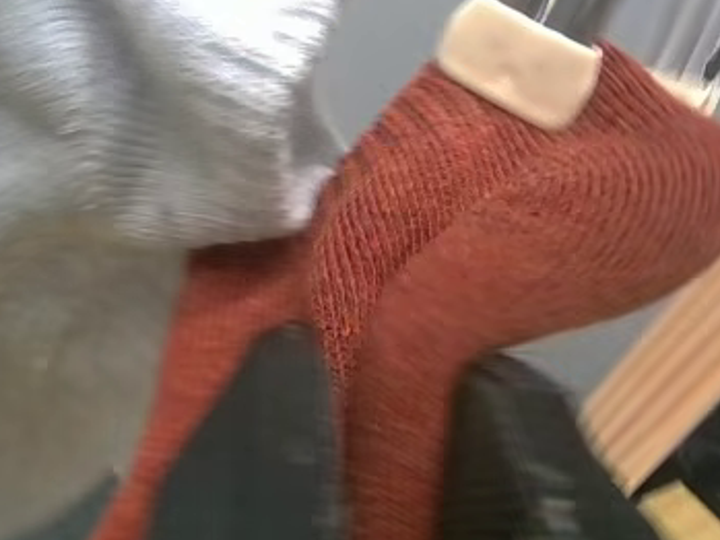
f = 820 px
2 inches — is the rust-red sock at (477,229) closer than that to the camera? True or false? False
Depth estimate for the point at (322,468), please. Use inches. 2.6 inches
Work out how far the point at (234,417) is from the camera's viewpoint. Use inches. 2.9 inches
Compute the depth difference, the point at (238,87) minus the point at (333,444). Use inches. 1.0 inches
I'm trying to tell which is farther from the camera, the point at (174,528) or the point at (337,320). The point at (337,320)
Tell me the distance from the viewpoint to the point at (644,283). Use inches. 3.7 inches
